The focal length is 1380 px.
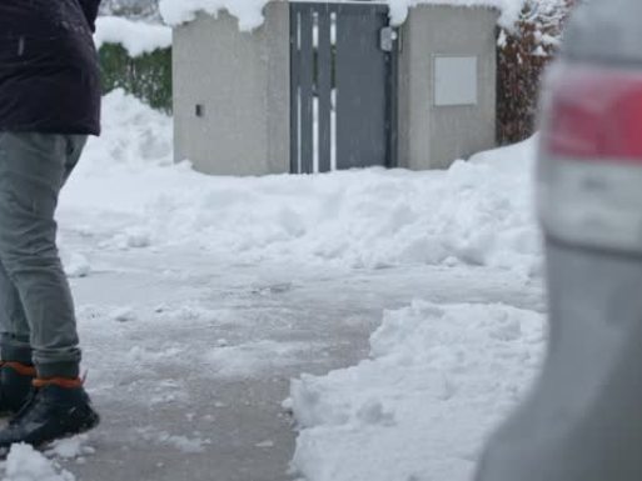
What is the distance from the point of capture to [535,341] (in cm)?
568

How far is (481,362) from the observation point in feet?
17.0

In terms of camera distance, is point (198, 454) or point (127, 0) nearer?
point (198, 454)

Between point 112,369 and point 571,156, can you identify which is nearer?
point 571,156

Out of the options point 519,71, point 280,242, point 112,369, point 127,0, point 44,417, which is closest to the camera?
point 44,417

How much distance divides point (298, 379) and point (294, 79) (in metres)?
7.42

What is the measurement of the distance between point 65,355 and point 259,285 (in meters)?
3.35

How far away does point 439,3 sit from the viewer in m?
12.9

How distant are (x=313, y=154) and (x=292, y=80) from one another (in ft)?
2.26

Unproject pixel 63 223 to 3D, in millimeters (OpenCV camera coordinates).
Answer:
(-1985, -135, 10643)

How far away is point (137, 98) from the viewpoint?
17.1m

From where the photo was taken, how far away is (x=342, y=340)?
20.2 ft

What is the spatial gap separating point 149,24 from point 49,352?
1445cm

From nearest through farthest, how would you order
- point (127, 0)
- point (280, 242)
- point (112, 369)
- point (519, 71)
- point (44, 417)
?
1. point (44, 417)
2. point (112, 369)
3. point (280, 242)
4. point (519, 71)
5. point (127, 0)

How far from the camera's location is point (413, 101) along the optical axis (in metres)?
12.8

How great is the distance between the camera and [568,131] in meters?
1.92

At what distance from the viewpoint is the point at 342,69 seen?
1246 centimetres

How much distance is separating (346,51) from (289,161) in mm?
1143

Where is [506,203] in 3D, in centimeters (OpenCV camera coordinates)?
(125, -25, 933)

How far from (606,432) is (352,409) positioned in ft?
8.85

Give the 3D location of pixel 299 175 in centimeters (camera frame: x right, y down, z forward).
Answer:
(-18, -55, 1167)

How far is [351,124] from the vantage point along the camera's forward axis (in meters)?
12.6

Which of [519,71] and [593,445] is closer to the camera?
[593,445]
